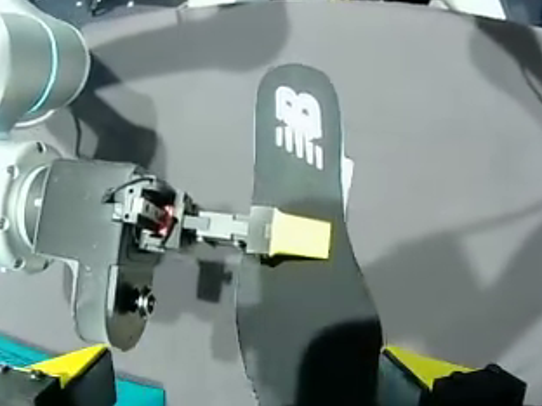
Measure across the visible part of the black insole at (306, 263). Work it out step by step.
Actual span ≈ 7.1 cm
Edges: (238, 277), (352, 255)
Apparent span = √((352 − 238)² + (277 − 255)²) = 116 px
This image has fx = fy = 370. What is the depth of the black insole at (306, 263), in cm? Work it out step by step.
Distance from the camera = focal length × actual span / apparent span = 370 × 7.1 / 116 = 22.6 cm
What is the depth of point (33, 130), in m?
0.57
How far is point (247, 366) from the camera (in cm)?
20.6
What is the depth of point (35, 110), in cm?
28.4
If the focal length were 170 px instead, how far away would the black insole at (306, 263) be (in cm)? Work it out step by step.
Distance from the camera = focal length × actual span / apparent span = 170 × 7.1 / 116 = 10.4 cm
